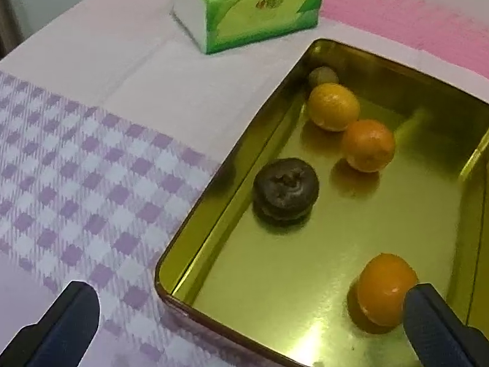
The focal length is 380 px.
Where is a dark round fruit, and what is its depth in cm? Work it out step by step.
Location: (287, 186)
Endpoints: (253, 191), (318, 191)
Apparent size = 318 − 253 = 65 px
Physical size ≈ 4.1 cm
Distance = focal length × physical size ÷ apparent size = 380 × 4.1 ÷ 65 = 24.0 cm
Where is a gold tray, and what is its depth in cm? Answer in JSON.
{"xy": [273, 288], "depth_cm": 21.4}
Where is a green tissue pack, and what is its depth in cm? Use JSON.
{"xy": [236, 0], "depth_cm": 31.4}
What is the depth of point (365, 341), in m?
0.20
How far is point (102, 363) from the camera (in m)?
0.18
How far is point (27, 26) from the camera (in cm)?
94.6
